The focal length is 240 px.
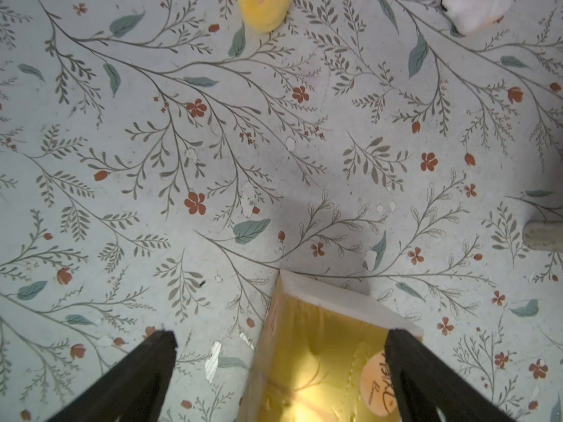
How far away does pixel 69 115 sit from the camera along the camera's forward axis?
19.6 cm

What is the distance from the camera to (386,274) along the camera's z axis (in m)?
0.200

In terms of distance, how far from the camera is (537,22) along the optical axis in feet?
0.703

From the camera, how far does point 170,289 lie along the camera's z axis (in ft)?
0.635

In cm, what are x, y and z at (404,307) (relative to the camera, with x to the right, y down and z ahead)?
(10.5, 7.7, 20.0)

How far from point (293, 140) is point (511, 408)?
0.938 feet

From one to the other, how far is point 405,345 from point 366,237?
12.7 centimetres

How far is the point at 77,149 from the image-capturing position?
195 mm

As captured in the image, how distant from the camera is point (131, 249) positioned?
19.4 cm

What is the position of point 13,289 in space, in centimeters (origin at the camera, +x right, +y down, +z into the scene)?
(-20.9, 5.7, 19.0)

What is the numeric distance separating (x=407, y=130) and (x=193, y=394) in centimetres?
27.4

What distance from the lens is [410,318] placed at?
0.656 feet

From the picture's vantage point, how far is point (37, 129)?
195 mm

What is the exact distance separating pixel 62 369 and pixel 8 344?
4.6cm

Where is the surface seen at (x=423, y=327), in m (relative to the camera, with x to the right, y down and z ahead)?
(0.122, 0.094, 0.200)

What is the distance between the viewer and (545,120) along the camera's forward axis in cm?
21.1

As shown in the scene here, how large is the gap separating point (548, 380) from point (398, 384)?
0.783 ft

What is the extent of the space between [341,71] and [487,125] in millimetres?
142
